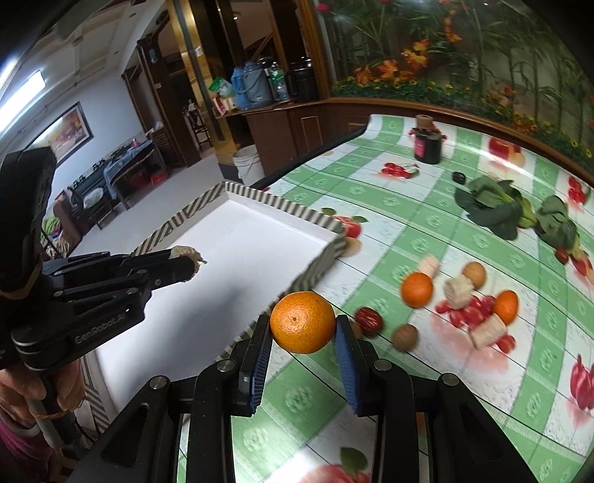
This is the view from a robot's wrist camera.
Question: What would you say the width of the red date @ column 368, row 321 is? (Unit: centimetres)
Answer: 1.9

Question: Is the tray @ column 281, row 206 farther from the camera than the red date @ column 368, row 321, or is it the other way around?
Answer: tray

